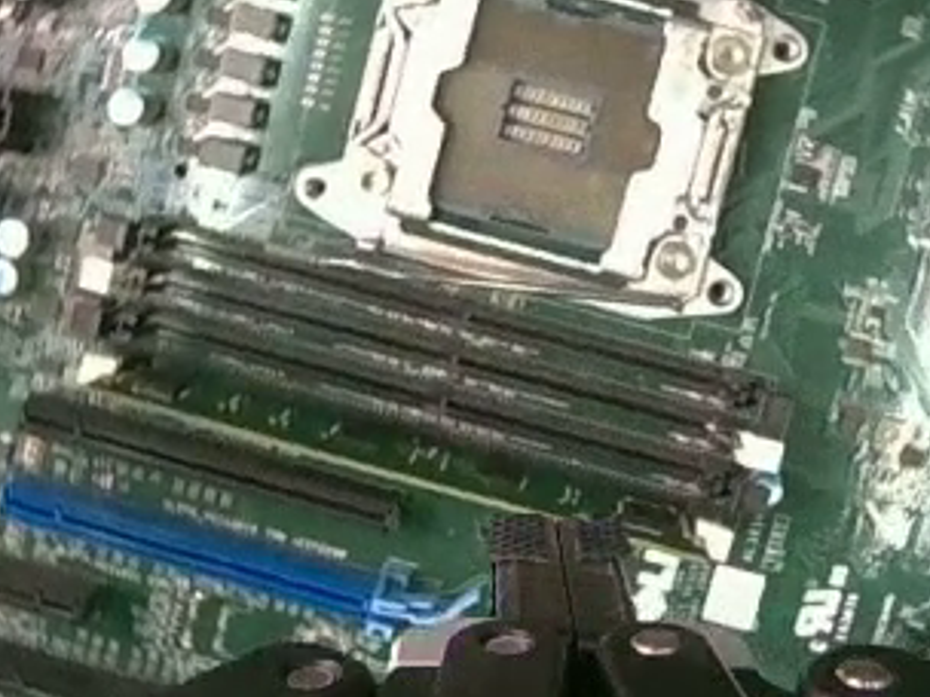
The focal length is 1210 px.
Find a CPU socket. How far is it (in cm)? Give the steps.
Location: (555, 87)
Opposite edges: (364, 67), (733, 153)
Size in the image = √((733 - 364)² + (153 - 67)²) = 379 px
Real size ≈ 8.5 cm
Depth = focal length × real size / size in the image = 1210 × 8.5 / 379 = 27.1 cm
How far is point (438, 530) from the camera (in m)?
0.279
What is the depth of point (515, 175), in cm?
27.2
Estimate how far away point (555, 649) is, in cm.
10.8
